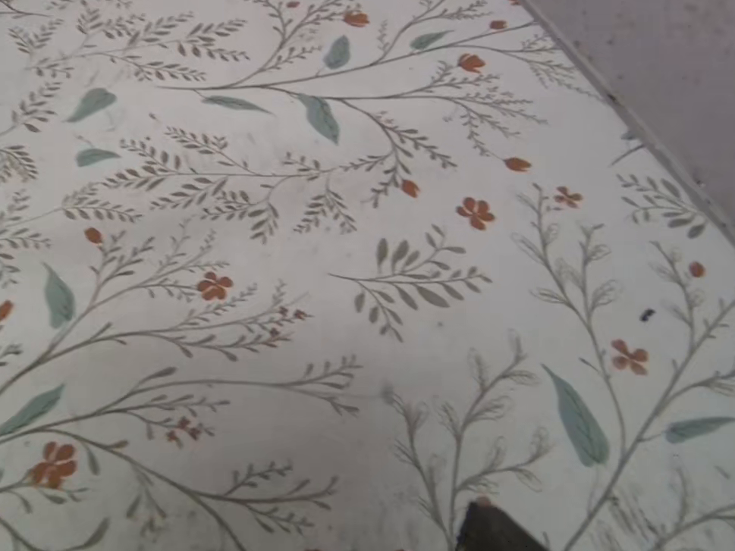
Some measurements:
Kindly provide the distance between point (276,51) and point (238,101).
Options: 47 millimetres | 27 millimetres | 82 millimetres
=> 47 millimetres
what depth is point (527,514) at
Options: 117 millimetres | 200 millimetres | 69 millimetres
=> 200 millimetres
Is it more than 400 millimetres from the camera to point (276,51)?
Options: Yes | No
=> No
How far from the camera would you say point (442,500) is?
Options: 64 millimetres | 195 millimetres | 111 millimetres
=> 195 millimetres
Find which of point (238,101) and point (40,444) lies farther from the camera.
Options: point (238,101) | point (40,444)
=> point (238,101)
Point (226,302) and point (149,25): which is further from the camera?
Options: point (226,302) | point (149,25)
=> point (149,25)
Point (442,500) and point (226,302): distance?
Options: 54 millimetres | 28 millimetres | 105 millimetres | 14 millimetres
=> 105 millimetres
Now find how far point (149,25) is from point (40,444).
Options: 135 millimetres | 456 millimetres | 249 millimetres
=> 249 millimetres
